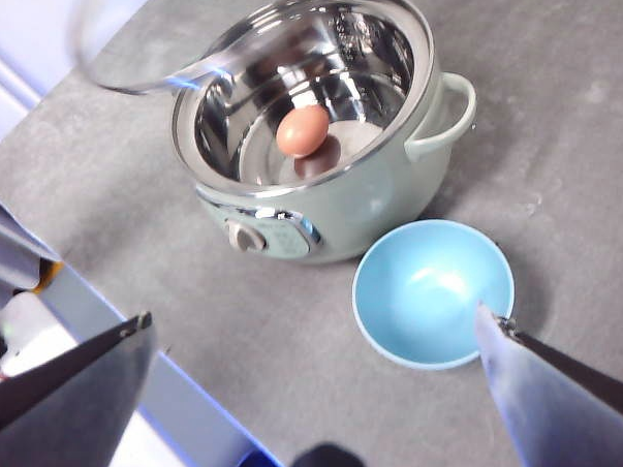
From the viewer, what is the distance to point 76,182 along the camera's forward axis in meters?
0.651

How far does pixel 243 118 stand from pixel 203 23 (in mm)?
350

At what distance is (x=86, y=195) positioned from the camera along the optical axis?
2.069 ft

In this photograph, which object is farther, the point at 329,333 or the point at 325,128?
the point at 325,128

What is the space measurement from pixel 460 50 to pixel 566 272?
0.290 metres

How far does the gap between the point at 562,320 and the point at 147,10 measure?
0.812 metres

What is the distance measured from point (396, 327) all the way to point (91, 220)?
1.382ft

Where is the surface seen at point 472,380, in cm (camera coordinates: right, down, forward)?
(12.5, 11.5, 36.1)

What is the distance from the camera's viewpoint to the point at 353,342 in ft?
1.340

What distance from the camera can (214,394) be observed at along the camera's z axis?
0.429m

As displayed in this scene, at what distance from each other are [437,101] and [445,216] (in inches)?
4.76

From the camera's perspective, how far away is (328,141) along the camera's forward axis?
0.467 m

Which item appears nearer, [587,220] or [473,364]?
[473,364]

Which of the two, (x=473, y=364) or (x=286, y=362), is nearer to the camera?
(x=473, y=364)

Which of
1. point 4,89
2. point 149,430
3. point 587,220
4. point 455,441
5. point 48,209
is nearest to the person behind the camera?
point 455,441

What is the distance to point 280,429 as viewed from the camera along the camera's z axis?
39.3 cm

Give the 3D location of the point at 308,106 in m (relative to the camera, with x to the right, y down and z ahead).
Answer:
(-0.003, -0.122, 0.448)

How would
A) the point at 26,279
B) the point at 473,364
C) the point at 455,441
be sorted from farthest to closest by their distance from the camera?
the point at 26,279 > the point at 473,364 > the point at 455,441

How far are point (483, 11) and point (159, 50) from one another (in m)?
0.487

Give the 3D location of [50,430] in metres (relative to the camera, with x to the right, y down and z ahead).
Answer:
(-0.047, 0.036, 0.086)

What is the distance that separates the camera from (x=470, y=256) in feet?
1.234

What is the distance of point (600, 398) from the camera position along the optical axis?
86 millimetres

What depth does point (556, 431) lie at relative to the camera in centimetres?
9.7
